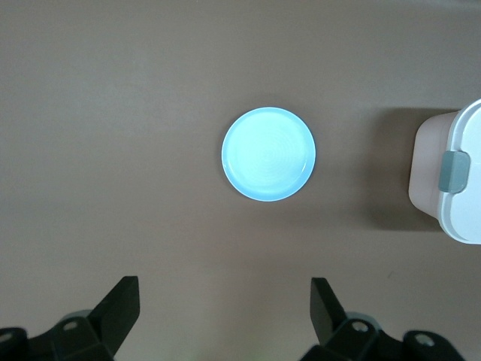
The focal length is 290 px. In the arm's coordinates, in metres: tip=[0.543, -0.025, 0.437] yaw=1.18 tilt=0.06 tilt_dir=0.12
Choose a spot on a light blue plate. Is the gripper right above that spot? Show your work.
Light blue plate: at (267, 147)
Where the gripper would land: (232, 186)
Gap right in the picture ≈ 0.074 m
Gap up in the picture ≈ 0.076 m
Picture right, in the arm's axes = (cos(yaw), sin(yaw)) = (cos(1.18), sin(1.18)) = (0.381, 0.925)
Picture up, in the arm's axes = (-sin(yaw), cos(yaw)) = (-0.925, 0.381)
Move = gap right * picture right + gap up * picture up = 0.074 * (0.381, 0.925) + 0.076 * (-0.925, 0.381) = (-0.042, 0.097) m
Goal = tip + move = (0.543, -0.025) + (-0.042, 0.097) = (0.501, 0.072) m
Distance to move = sqrt((-0.042)^2 + 0.097^2) = 0.106 m
Lined up (within 0.02 m)? 0.106 >= 0.02, so no
